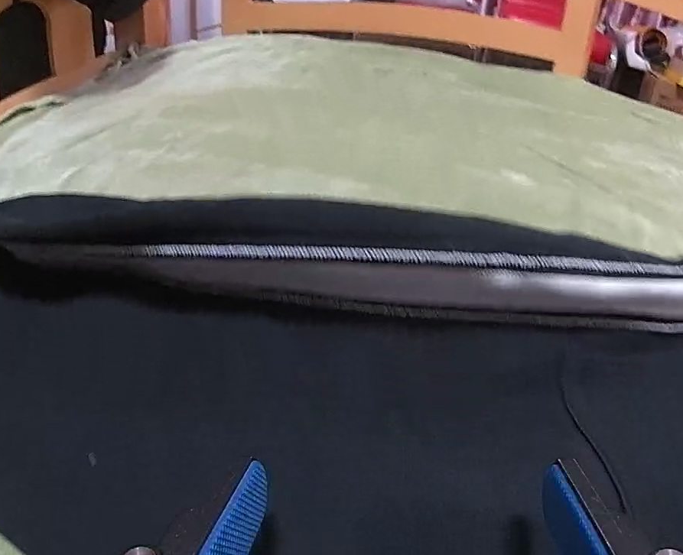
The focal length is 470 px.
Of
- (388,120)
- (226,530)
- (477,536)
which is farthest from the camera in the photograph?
(388,120)

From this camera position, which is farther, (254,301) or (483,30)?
(483,30)

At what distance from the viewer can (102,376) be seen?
0.218m

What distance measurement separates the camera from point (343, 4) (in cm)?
79.0

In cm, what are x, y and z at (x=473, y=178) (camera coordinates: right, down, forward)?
(11.8, -9.3, 41.9)

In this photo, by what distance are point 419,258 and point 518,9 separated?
1.852 m

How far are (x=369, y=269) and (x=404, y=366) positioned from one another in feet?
0.161

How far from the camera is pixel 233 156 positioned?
45.5cm

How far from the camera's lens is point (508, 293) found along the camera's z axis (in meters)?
0.226

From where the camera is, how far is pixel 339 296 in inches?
9.55

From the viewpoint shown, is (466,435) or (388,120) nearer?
(466,435)

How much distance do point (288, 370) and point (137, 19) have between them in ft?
3.231

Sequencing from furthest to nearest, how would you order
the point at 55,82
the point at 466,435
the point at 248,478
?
the point at 55,82 → the point at 466,435 → the point at 248,478

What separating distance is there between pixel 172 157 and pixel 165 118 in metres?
0.145

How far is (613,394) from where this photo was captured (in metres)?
0.200

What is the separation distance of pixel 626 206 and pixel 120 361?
1.440 ft

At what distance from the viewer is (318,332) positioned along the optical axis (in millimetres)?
237

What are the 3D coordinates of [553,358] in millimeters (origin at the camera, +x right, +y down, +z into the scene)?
(107, 39, 221)

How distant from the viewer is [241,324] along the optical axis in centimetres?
24.2

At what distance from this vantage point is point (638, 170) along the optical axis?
0.469 metres

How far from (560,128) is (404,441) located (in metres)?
0.509

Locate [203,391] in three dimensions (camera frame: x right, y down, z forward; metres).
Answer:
(-0.065, 0.051, 0.210)

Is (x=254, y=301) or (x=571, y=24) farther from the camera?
(x=571, y=24)
